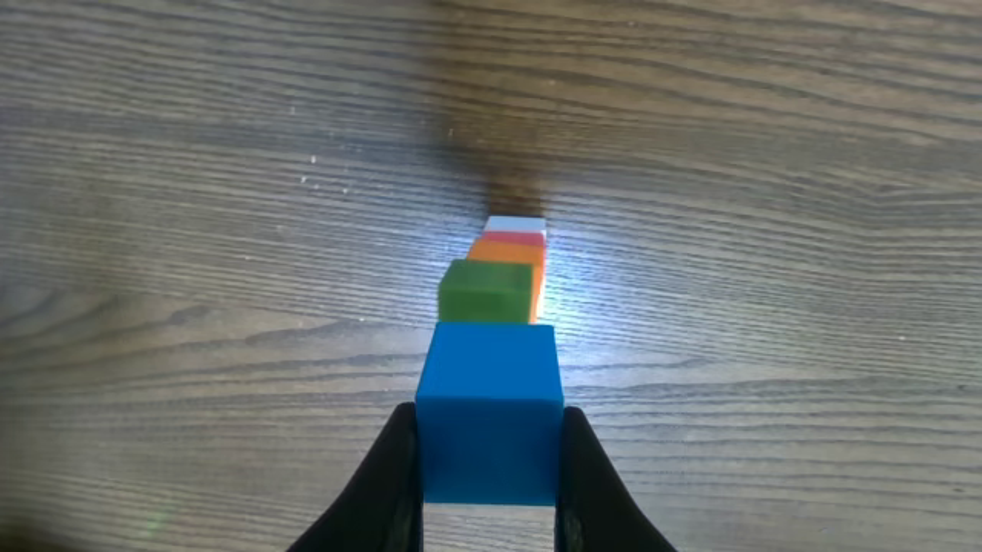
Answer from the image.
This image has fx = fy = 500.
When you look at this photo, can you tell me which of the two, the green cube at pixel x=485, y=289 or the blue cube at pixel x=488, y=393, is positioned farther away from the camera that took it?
the green cube
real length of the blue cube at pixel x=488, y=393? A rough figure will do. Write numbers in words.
three centimetres
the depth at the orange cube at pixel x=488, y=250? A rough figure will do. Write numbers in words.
seventeen centimetres
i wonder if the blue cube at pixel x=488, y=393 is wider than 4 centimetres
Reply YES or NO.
NO
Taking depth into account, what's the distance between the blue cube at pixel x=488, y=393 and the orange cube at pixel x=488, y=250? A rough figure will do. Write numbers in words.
nine centimetres
